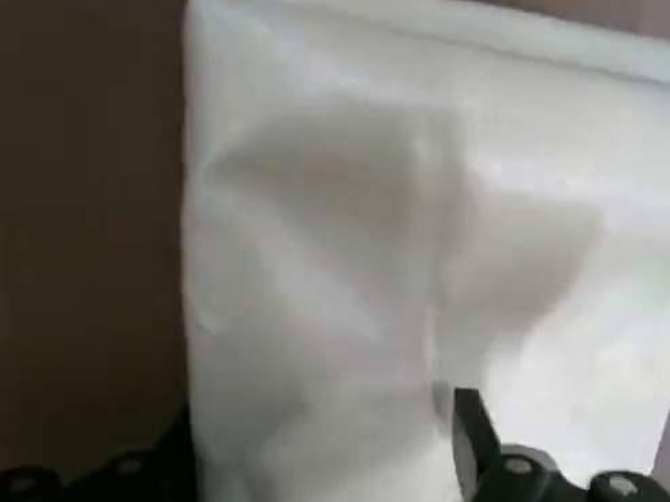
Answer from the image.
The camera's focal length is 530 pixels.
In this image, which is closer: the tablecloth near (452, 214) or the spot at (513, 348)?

tablecloth near (452, 214)

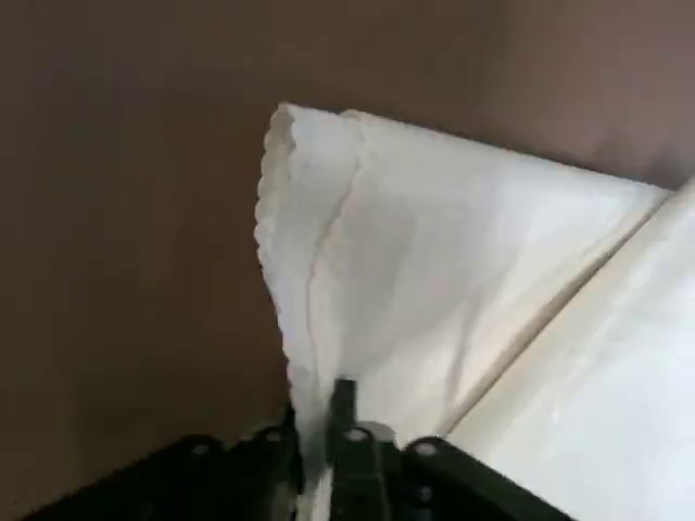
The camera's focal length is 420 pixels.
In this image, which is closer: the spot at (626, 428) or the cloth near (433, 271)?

cloth near (433, 271)

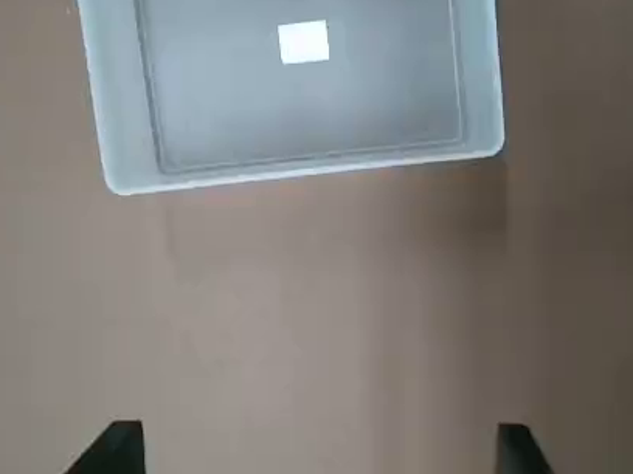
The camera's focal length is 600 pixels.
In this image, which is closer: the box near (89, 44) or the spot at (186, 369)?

box near (89, 44)

